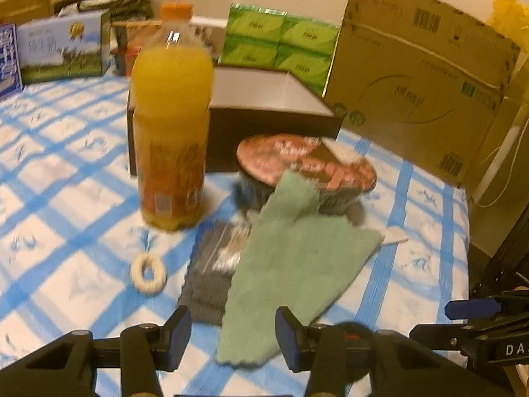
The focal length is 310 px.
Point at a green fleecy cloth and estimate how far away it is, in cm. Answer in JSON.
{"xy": [283, 265], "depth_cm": 33.2}
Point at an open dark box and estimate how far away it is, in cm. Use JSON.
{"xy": [275, 113], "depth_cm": 42.8}
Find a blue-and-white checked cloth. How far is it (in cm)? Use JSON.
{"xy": [35, 207], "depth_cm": 38.3}
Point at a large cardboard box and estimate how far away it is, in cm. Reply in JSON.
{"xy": [419, 75], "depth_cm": 50.7}
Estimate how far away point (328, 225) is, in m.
0.385
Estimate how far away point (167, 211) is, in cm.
37.5
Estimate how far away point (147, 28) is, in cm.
67.4
